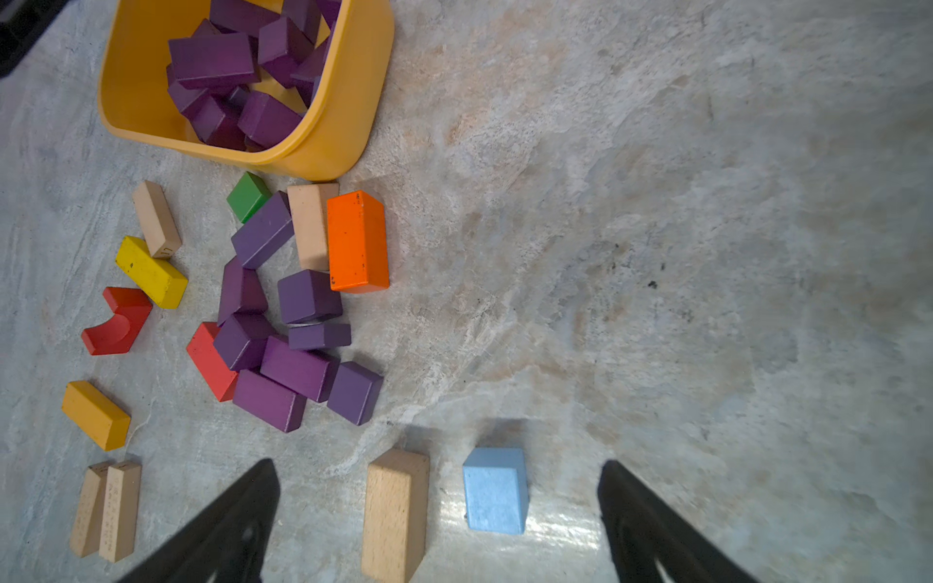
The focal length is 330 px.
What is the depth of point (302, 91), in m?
0.261
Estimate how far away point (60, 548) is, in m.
0.353
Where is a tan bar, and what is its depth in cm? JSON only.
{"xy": [395, 510], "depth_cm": 20.3}
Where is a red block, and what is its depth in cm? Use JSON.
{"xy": [207, 359], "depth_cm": 28.5}
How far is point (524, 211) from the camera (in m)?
0.219
